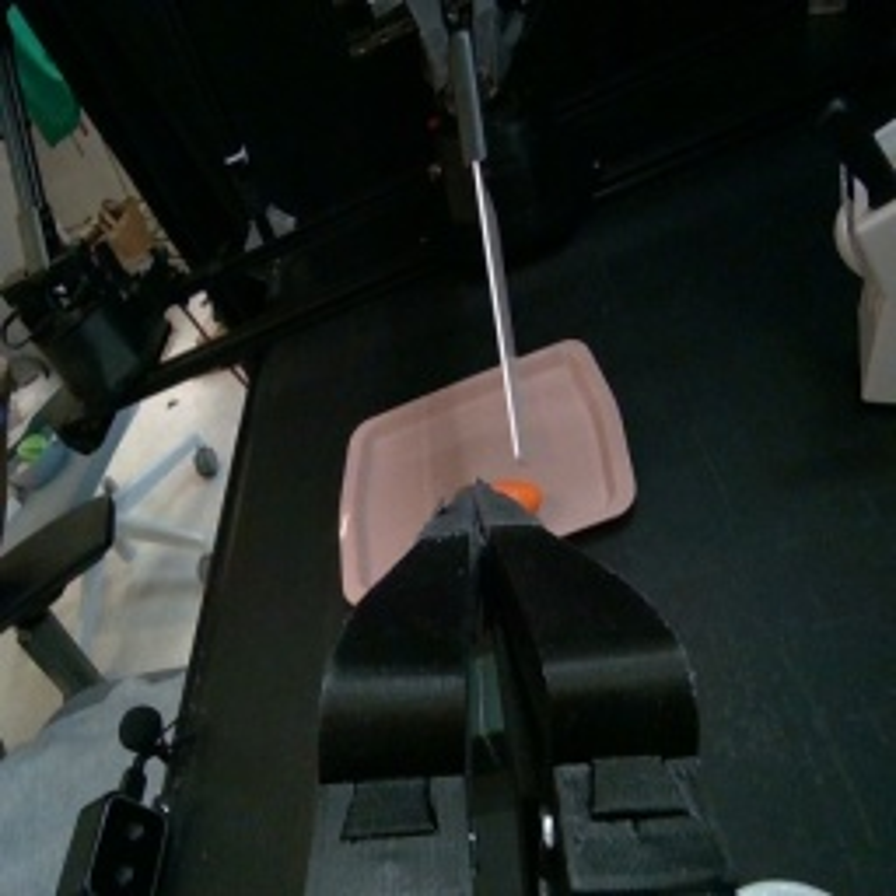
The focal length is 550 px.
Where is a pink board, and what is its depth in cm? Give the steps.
Location: (411, 460)
Edge pixels: (340, 509), (620, 420)
Size in pixels = √((620 - 340)² + (509 - 420)²) = 294 px
Actual size ≈ 23.2 cm
Depth = focal length × actual size / size in pixels = 550 × 23.2 / 294 = 43.4 cm
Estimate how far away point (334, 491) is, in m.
0.496
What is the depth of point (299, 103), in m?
0.754
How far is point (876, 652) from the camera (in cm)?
28.5
